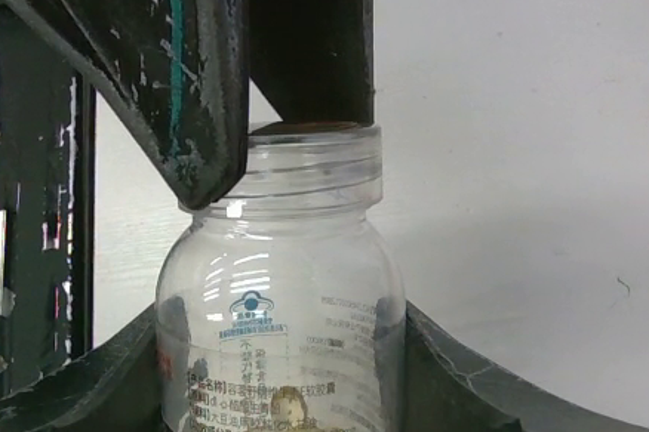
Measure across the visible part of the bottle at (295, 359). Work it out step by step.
Actual span ≈ 4.7 cm
Endpoints: (159, 359), (402, 359)
Span in pixels = 402 − 159 = 243 px
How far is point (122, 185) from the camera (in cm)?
37.3
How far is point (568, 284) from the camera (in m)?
0.31
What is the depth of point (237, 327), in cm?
9.9
